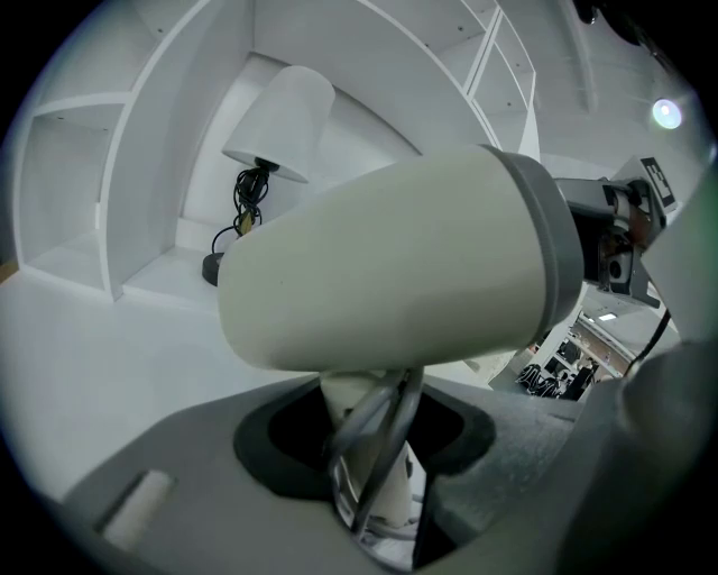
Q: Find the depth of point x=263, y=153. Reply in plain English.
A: Estimated at 16.6 centimetres.
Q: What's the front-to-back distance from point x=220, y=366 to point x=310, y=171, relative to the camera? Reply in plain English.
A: About 10.3 centimetres further away.
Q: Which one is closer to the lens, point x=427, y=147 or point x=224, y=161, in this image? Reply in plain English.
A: point x=224, y=161
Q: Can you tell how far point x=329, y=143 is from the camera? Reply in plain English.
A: Maybe 33.4 centimetres.
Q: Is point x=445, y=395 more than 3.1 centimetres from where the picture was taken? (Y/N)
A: Y
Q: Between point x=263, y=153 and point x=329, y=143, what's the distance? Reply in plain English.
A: It's about 25.4 centimetres.
